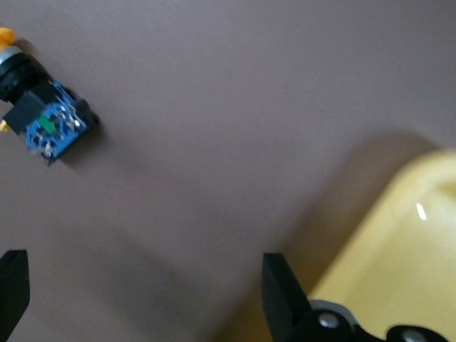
Prompt: Would you say the end effector should go up or down, in its camera view, to point directly at the yellow tray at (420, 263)?
a: down
b: up
Response: a

Prompt: Which way, and how far, should the hand shift sideways to be centered on the yellow tray?
a: right: 163 mm
b: left: 163 mm
Response: a

Prompt: Is the yellow tray beyond where the jaws end up after a 30 mm advance along their pointing direction?
a: Yes
b: No
Response: a

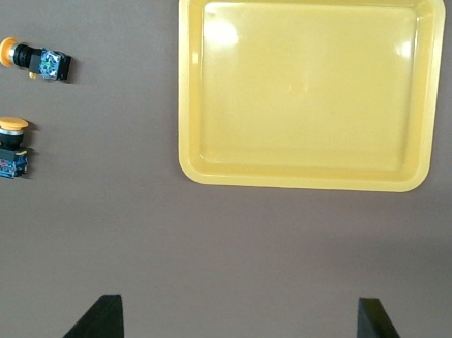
Prompt: Would you say the end effector should go up or down, in its camera view, to point directly at the yellow tray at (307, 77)?
a: up
b: down
Response: a

Prompt: Which way, and how far, should the hand shift sideways to be centered on the yellow tray?
a: right: 65 mm
b: left: 65 mm
Response: a

Prompt: Is the yellow tray beyond where the jaws end up after a 300 mm advance along their pointing direction?
a: No
b: Yes
Response: b

